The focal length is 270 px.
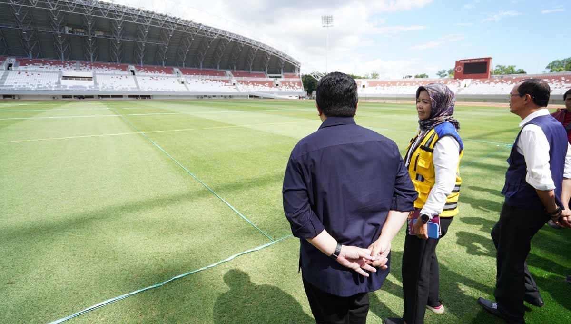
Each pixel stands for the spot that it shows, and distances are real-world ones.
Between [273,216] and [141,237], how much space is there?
6.32 feet

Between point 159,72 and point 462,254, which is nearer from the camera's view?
point 462,254

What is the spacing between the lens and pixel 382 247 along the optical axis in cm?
162

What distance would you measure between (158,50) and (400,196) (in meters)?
70.3

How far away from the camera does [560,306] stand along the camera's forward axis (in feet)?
8.36

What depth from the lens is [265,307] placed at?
8.43 feet

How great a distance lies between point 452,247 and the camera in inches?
141

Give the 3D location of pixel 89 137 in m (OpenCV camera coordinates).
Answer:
(-7.76, -0.95, 10.78)

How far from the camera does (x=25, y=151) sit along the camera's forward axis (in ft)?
27.8

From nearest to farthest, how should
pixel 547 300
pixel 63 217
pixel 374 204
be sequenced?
pixel 374 204 → pixel 547 300 → pixel 63 217

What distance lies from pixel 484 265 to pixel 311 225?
2.94m

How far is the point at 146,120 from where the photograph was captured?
53.8 ft

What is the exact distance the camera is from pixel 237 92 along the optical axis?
6762cm

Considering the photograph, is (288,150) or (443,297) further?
(288,150)

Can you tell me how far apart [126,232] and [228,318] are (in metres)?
2.32

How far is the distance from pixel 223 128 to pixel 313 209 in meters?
12.4

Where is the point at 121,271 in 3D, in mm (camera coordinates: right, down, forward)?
(-1853, 1231, 3066)

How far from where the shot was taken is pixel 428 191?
2195mm

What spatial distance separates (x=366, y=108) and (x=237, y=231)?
27.1 m

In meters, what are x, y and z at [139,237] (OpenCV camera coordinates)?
(-2.01, 1.04, 3.75)

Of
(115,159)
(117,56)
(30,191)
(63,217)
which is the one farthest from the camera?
(117,56)

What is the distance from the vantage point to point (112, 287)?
111 inches

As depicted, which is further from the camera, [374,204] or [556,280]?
[556,280]
